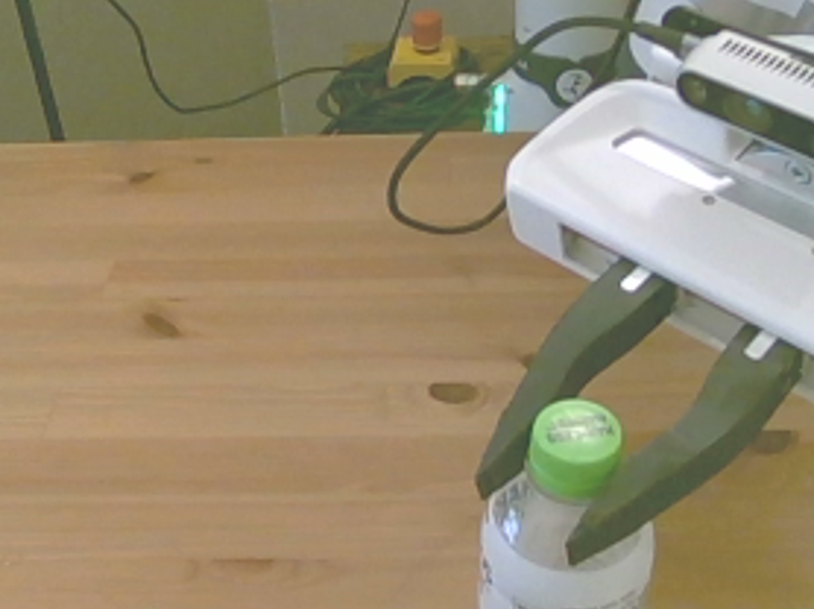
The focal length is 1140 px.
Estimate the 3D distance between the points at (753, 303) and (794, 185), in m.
0.06
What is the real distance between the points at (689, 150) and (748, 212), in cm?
4.1
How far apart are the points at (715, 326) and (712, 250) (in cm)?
3.1
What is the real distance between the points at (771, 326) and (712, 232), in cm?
4.4
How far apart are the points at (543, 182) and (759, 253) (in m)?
0.09
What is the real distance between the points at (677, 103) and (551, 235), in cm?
7.1
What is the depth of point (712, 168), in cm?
43.5
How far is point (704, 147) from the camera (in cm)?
43.9
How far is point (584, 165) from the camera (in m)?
0.45
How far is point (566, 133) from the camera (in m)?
0.46
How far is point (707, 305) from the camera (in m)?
0.41
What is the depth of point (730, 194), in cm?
42.4
